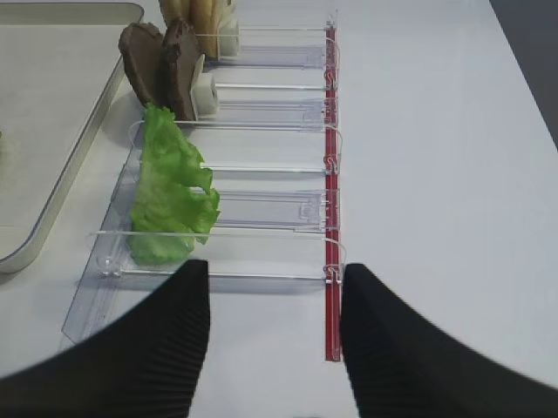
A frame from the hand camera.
Which is closer to the camera if you compare the point at (268, 146) and the point at (185, 188)?
the point at (185, 188)
I want to know how far the point at (365, 43) is from the camera. In inches, please. A rough figure will do. Spell it out.
nineteen inches
what is distance of the point at (530, 157) to the camera
In inches, please. A rough figure will do. Spell it out.
fifteen inches
